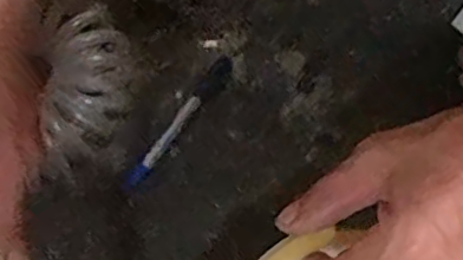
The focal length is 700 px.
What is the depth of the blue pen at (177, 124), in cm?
52.5
